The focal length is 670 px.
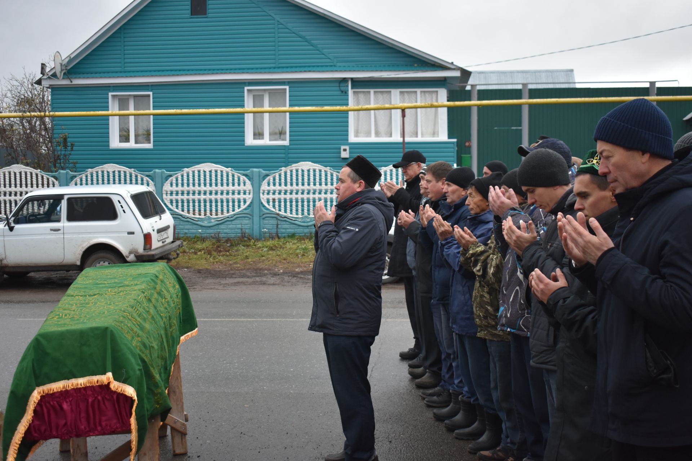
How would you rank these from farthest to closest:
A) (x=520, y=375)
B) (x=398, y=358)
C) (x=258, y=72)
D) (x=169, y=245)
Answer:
(x=258, y=72) > (x=169, y=245) > (x=398, y=358) > (x=520, y=375)

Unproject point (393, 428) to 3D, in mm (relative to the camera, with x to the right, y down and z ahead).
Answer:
(370, 1561, 5234)

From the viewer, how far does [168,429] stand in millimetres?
5336

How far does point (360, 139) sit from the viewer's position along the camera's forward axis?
67.9ft

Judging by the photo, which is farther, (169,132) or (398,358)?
(169,132)

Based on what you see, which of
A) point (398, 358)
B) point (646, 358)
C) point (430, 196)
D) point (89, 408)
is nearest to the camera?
point (646, 358)

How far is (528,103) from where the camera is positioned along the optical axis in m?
13.6

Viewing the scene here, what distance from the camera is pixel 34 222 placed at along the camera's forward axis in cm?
1205

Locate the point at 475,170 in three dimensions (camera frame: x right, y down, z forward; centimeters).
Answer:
(387, -178, 1980)

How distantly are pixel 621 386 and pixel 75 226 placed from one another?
11.1 metres

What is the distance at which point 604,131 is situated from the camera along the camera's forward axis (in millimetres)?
2689

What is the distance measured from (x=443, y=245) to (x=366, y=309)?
3.63 ft

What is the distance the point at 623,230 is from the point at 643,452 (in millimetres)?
863

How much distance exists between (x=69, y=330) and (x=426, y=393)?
345 cm

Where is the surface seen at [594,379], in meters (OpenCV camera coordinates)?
(1.13, 0.68, 3.01)

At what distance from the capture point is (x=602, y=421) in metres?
2.69

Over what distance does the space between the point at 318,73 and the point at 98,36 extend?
23.0ft

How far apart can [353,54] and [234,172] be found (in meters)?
6.17

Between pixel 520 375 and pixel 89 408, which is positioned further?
pixel 520 375

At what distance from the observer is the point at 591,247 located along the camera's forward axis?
103 inches

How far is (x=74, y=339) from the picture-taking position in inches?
134

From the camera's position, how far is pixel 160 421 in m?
3.94

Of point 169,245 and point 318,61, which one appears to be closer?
point 169,245
